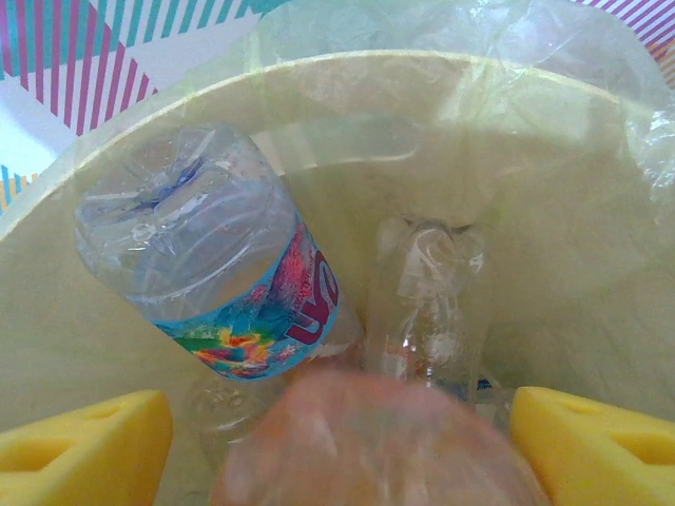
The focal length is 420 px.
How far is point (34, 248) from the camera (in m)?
0.154
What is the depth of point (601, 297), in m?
0.160
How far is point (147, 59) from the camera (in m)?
0.269
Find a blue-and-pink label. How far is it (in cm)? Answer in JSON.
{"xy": [262, 325], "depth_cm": 14.5}
